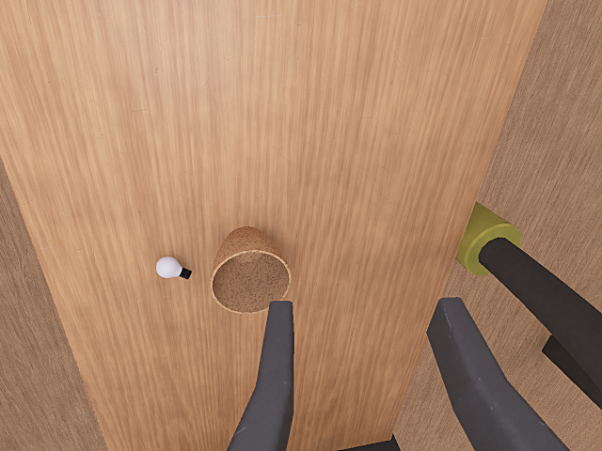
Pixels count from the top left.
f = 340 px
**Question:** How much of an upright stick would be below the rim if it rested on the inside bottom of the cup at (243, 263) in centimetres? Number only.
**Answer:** 7.3

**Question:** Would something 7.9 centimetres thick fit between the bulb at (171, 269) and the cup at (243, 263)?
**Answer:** no

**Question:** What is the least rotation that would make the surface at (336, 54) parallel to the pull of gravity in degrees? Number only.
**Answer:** 90

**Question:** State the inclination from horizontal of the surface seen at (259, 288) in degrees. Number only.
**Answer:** 79

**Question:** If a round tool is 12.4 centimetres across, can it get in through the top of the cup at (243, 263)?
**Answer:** no

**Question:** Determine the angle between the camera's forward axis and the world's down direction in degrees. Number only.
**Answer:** 32

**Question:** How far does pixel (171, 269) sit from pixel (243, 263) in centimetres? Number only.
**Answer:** 8.4

